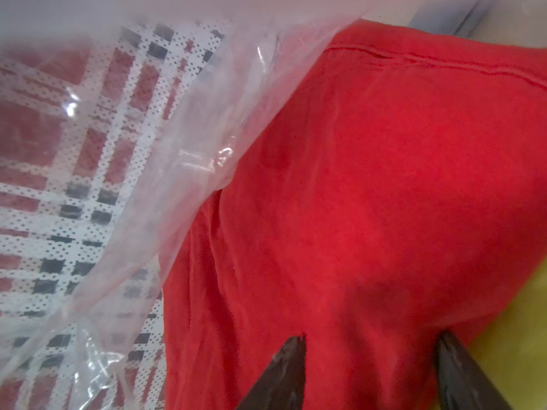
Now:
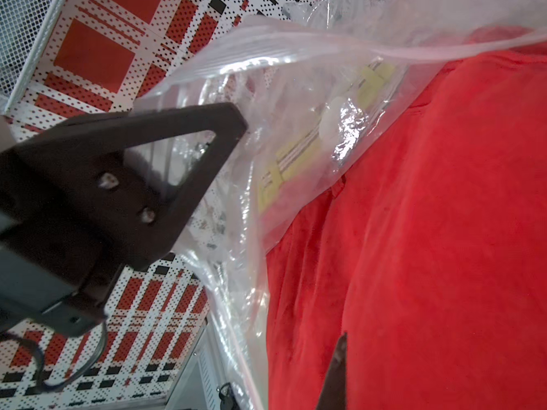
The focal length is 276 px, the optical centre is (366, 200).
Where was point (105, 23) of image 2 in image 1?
[26, 89]
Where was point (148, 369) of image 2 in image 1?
out of view
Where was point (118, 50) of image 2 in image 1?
[46, 115]
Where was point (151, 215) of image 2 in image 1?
out of view
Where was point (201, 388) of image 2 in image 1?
out of view
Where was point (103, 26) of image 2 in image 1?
[23, 92]
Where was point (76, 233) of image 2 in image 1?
out of view
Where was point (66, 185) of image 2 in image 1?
out of view
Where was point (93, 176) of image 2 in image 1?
out of view
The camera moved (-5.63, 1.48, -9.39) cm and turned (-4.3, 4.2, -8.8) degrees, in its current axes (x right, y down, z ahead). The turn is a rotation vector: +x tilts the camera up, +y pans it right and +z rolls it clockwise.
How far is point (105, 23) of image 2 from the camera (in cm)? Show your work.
Same point in image 1: (26, 89)
Lens distortion: small, but non-square pixels can throw off triangulation
Estimated depth ≈ 41.2 cm
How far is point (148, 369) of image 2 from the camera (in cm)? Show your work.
Same point in image 1: out of view, so can't triangulate
Estimated depth ≈ 61.9 cm
